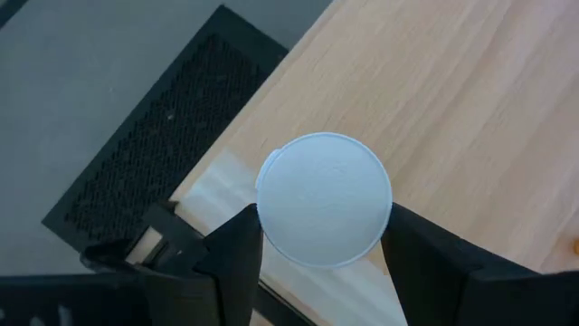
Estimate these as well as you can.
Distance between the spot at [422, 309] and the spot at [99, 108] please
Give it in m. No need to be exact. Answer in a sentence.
The distance is about 1.34 m.
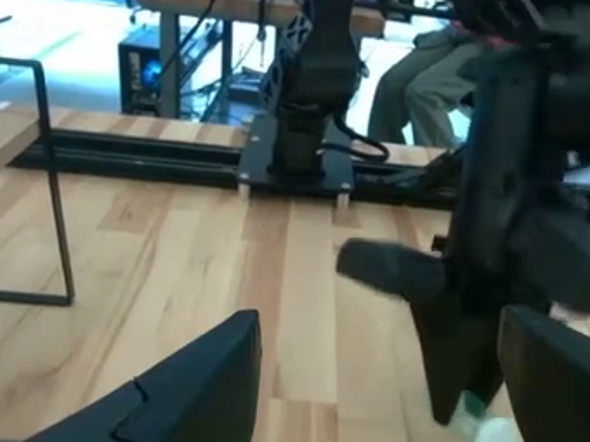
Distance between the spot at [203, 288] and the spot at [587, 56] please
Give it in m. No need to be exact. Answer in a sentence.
The distance is about 0.33 m.
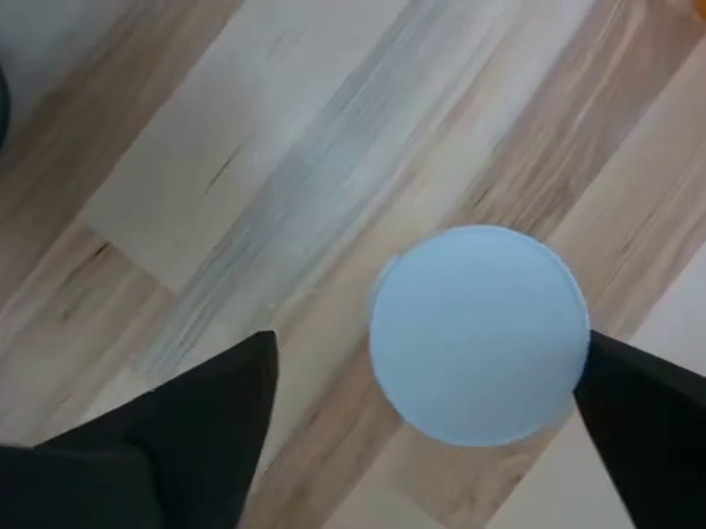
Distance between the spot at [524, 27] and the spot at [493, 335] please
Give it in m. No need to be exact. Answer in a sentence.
The distance is about 0.13 m.
